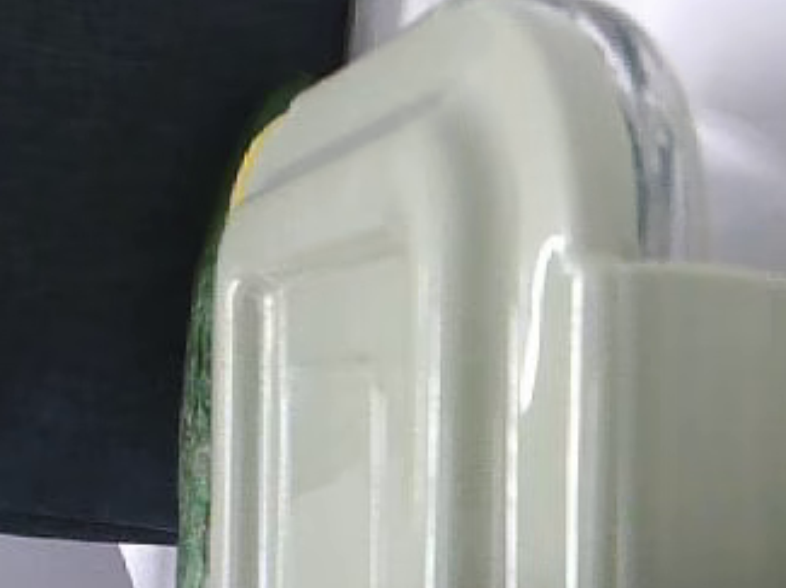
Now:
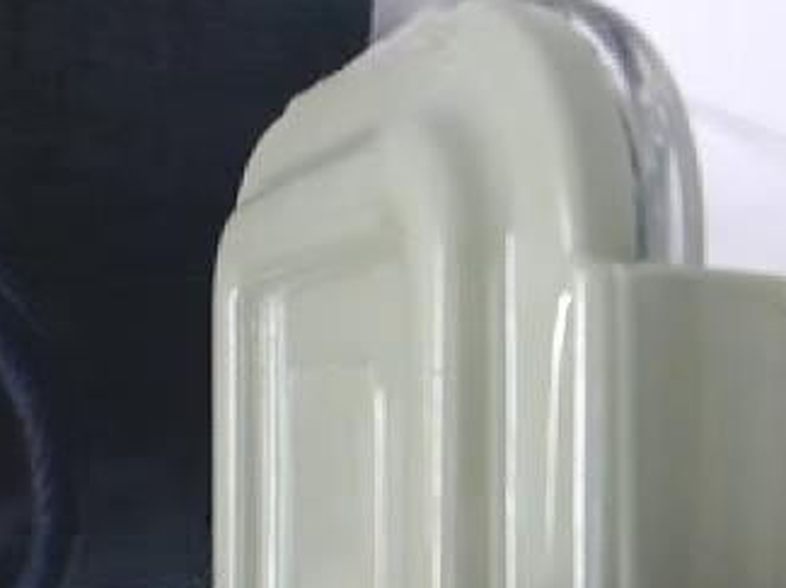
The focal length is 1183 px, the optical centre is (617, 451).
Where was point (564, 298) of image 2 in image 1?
moved
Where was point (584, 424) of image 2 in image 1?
moved
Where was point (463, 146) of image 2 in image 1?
moved
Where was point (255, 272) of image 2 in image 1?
moved
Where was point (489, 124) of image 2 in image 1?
moved
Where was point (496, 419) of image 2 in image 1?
moved
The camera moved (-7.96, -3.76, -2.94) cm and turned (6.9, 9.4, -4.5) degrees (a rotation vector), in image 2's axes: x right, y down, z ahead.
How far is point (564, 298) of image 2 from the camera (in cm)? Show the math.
Match in image 1: it moved, so can't triangulate
Estimated depth ≈ 9.6 cm
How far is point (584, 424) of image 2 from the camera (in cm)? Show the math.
Match in image 1: it moved, so can't triangulate
Estimated depth ≈ 9.4 cm
